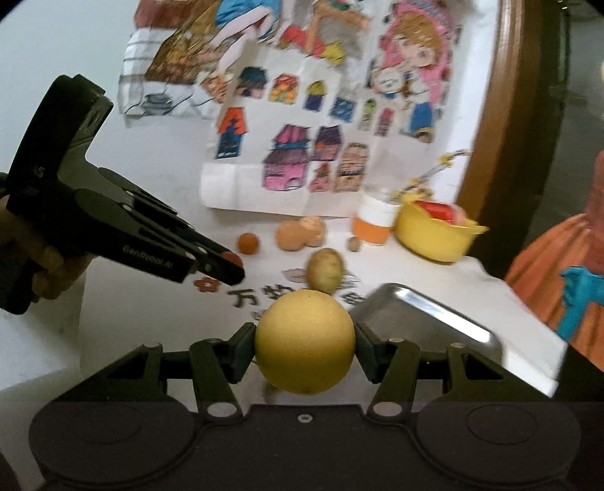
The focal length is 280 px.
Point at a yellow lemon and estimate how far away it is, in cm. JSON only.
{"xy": [305, 342], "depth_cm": 11.3}
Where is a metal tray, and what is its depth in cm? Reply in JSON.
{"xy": [446, 317], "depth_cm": 36.2}
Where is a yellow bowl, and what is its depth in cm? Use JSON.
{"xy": [433, 234], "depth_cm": 50.5}
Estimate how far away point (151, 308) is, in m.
0.257
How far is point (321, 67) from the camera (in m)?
0.369
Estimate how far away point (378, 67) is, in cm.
42.1
